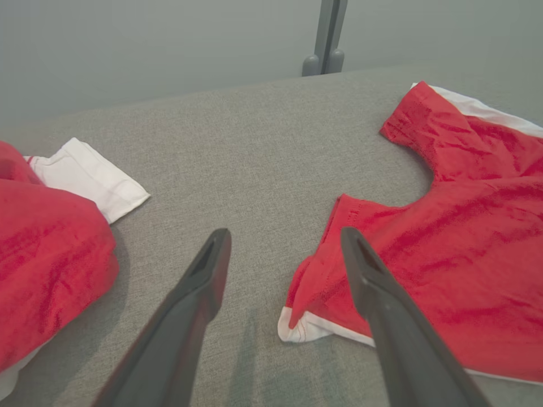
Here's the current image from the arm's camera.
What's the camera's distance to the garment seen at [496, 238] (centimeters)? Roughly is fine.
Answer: 23 cm
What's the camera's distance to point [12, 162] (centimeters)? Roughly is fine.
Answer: 24 cm
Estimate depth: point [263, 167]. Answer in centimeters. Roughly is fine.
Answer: 29 cm
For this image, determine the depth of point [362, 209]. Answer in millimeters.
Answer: 238 mm
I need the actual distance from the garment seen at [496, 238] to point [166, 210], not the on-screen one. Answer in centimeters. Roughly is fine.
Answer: 29 cm
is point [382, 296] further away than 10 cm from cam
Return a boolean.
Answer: false
